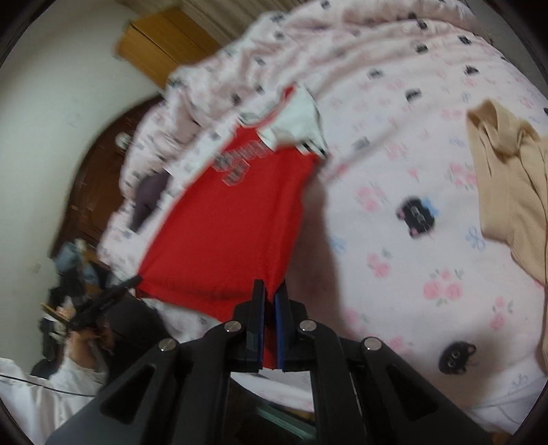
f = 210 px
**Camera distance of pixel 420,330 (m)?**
Along the camera's viewing axis, pixel 420,330 is 0.102 m out.

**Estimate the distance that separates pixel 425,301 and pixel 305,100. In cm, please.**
A string stretched from pixel 425,301 to pixel 305,100 would measure 35.0 cm.

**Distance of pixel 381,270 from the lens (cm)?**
Pixel 381,270 has a depth from the camera of 13.3 cm.

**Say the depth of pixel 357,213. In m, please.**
Looking through the camera, pixel 357,213 is about 0.165 m away.

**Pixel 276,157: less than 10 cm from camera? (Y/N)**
N

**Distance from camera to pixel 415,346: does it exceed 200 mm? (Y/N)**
N

